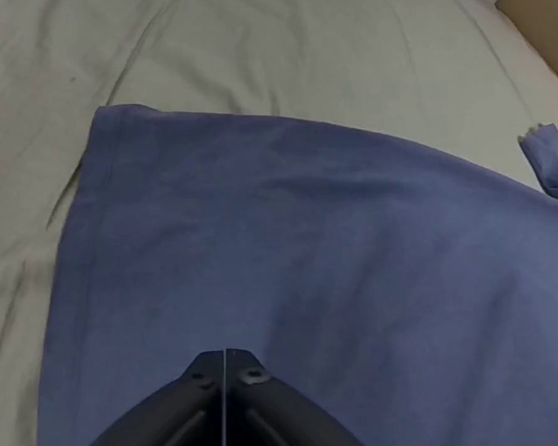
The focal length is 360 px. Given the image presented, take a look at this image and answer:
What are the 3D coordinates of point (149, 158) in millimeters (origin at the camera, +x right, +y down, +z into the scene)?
(-76, -38, 200)

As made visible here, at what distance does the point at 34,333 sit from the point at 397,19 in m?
0.548

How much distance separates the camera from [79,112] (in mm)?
206

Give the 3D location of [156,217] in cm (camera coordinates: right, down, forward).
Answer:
(-6.5, -0.3, 18.3)

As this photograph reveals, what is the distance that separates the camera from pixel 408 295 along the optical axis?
0.198m

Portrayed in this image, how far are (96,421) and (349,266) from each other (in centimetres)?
14.8

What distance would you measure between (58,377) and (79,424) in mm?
23

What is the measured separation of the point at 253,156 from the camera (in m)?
0.219

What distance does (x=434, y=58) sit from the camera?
408mm

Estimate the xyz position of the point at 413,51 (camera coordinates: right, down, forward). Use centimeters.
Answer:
(17.3, -20.8, 39.7)

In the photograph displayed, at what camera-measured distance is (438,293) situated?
0.674 ft

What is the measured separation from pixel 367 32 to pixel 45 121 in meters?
0.361

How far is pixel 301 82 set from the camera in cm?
28.6

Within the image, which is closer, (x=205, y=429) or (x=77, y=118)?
(x=205, y=429)

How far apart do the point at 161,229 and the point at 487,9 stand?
104.0 centimetres

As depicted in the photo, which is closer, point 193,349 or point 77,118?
point 193,349

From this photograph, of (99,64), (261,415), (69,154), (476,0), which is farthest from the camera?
(476,0)

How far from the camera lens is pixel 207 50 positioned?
10.84 inches

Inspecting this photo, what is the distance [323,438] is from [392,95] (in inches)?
12.57

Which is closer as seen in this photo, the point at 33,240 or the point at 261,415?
the point at 261,415

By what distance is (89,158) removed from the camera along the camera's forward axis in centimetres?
19.0

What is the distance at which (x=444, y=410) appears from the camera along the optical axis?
0.571 feet

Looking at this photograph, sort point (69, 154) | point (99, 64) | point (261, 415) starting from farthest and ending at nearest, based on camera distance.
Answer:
point (99, 64), point (69, 154), point (261, 415)
